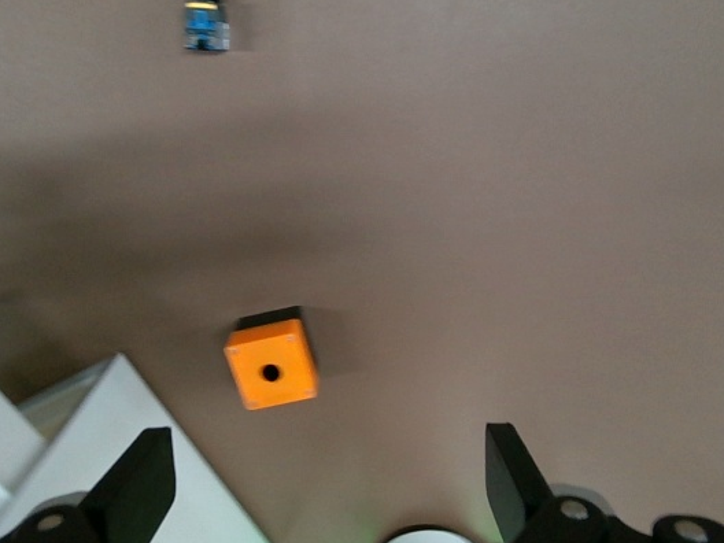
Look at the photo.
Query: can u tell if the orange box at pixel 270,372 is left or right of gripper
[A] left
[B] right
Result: [A]
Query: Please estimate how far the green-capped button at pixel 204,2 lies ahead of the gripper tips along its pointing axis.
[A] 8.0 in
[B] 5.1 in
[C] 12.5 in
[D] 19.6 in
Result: [C]
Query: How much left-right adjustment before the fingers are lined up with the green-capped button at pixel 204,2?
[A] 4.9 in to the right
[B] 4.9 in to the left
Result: [B]
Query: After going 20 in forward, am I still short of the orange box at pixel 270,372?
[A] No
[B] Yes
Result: [A]
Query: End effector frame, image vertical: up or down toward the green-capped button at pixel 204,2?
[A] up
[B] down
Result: [A]
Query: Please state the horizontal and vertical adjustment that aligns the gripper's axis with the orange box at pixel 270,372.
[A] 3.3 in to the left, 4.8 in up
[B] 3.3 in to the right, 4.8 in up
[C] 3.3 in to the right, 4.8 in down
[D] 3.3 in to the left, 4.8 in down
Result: [D]
